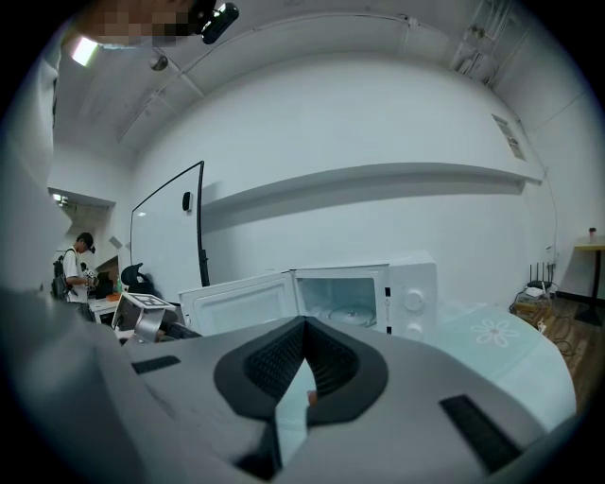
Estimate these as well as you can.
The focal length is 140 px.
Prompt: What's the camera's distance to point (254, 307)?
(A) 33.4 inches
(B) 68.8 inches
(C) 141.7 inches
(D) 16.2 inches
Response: D

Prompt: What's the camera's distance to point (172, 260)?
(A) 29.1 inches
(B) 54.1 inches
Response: A

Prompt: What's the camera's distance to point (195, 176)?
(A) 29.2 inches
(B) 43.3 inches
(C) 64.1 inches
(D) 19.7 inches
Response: A

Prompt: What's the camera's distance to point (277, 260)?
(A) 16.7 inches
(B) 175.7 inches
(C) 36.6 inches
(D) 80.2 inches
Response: C

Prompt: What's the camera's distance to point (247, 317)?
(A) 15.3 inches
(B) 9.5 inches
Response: A

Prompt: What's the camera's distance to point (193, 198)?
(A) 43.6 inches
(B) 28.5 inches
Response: B

